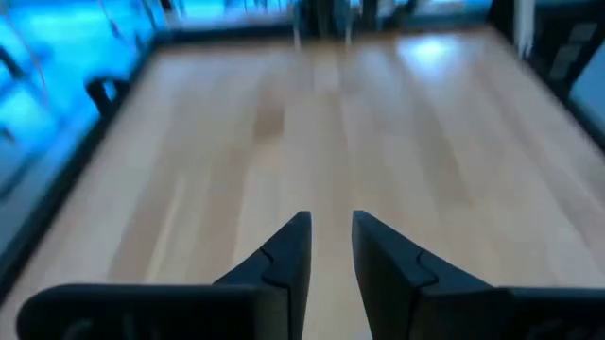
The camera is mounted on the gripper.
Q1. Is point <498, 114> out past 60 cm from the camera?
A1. No

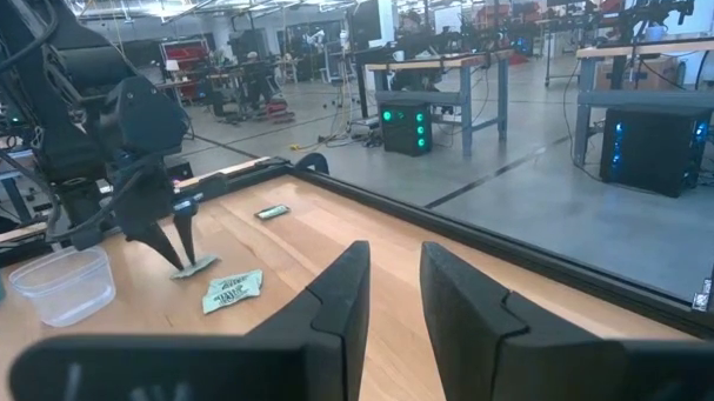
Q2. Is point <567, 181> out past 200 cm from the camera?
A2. Yes

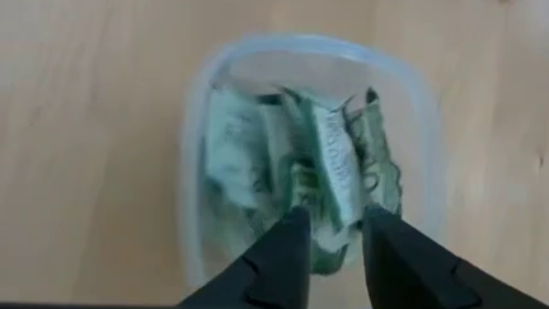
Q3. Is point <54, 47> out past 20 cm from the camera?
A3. No

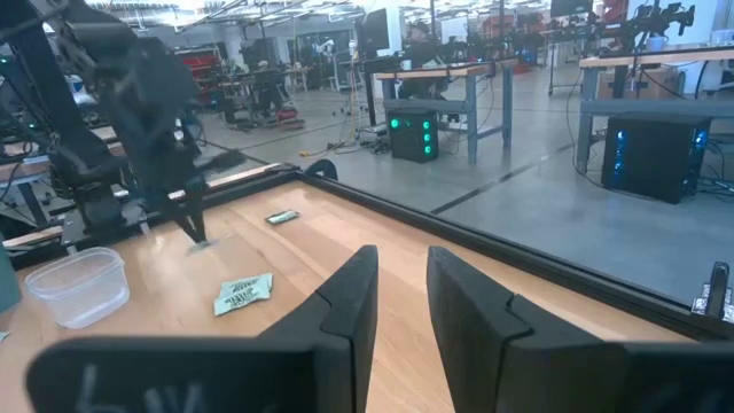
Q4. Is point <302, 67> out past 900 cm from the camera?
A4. No

